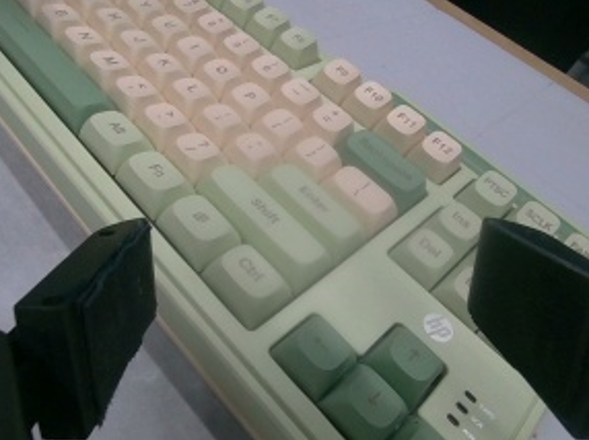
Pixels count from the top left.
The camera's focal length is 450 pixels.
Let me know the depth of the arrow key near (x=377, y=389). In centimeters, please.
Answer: It's about 11.6 cm away.
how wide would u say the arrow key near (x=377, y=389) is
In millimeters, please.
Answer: About 17 mm.
